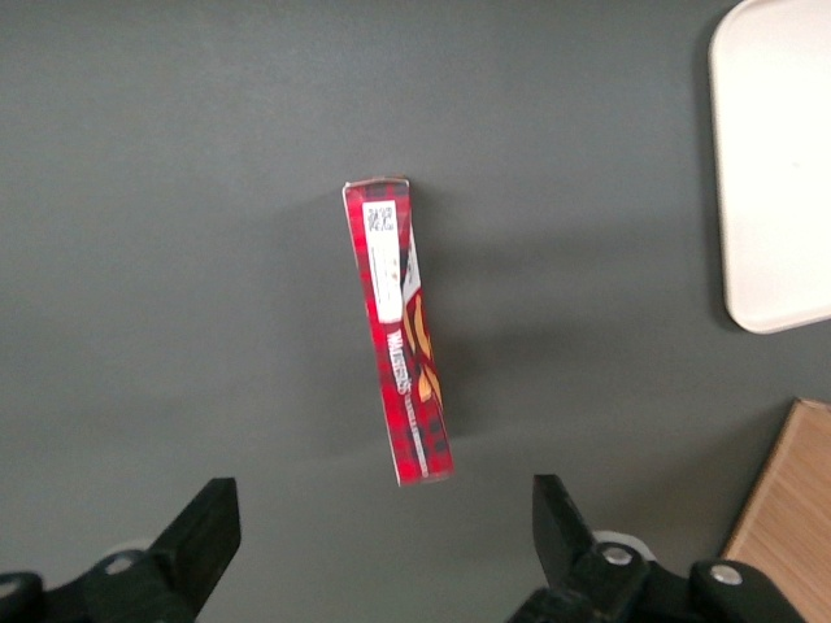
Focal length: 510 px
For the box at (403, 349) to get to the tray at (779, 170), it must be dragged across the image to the right.
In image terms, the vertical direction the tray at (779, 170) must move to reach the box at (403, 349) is down.
